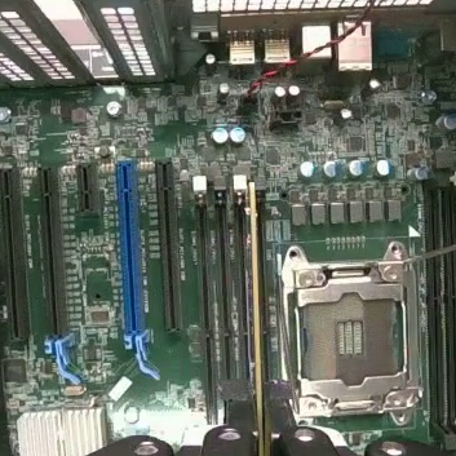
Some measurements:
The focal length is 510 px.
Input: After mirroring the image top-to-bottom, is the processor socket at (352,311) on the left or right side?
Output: Right
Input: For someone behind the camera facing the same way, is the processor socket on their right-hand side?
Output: Yes
